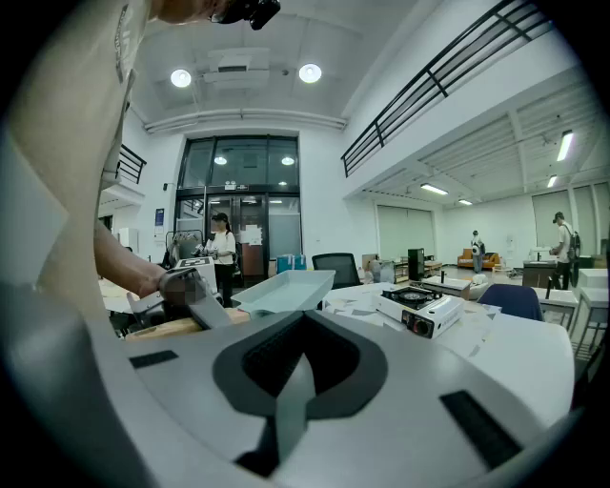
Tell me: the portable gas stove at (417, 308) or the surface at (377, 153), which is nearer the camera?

portable gas stove at (417, 308)

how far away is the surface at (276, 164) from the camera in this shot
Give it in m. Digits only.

3.89

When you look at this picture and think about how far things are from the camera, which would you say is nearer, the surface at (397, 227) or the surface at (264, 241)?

surface at (264, 241)

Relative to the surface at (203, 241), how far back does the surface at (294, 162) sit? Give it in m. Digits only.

0.75

